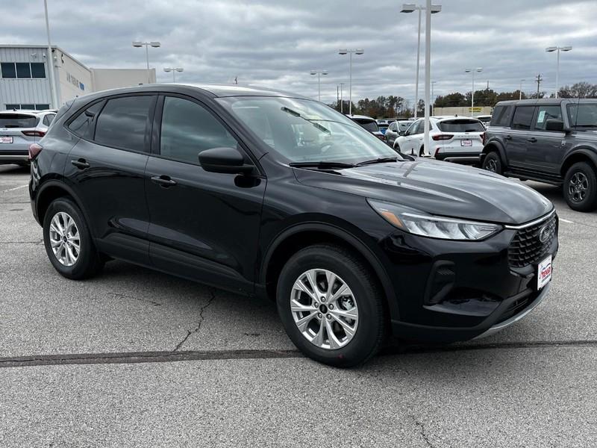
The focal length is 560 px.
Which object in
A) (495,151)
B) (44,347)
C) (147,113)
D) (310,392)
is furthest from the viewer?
(495,151)

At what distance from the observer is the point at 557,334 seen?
13.0 feet

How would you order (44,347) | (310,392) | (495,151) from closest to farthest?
(310,392), (44,347), (495,151)

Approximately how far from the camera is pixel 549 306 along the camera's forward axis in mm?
4531

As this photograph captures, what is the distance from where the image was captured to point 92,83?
72.6 meters

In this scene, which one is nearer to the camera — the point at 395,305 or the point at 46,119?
the point at 395,305

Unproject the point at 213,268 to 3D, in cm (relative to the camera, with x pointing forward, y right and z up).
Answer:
(390, -59, -31)

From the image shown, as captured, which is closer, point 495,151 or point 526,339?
point 526,339

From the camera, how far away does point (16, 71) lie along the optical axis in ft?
165

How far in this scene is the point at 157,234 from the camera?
13.8 ft

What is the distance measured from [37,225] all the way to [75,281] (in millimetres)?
3223

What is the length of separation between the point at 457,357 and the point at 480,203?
107cm

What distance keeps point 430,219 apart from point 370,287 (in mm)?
508

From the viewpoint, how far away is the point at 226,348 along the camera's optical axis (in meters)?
3.76

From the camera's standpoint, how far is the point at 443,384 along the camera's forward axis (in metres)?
3.27

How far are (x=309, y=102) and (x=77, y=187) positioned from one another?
2130 millimetres

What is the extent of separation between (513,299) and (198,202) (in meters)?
2.12

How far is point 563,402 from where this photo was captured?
303cm

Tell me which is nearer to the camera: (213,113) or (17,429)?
(17,429)

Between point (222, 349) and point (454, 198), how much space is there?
1.79m

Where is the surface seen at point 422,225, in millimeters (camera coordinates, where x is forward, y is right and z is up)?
(3057, 676, -6)

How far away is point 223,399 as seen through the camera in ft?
10.1

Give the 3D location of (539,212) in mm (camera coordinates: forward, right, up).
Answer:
(3473, 1492, 72)
